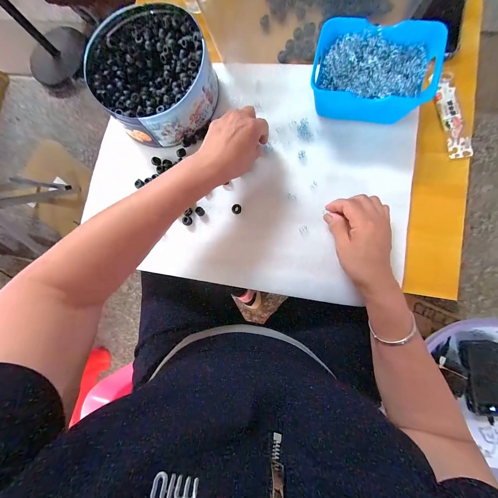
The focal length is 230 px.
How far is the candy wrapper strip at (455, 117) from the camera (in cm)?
33.2
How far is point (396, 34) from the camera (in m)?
0.28
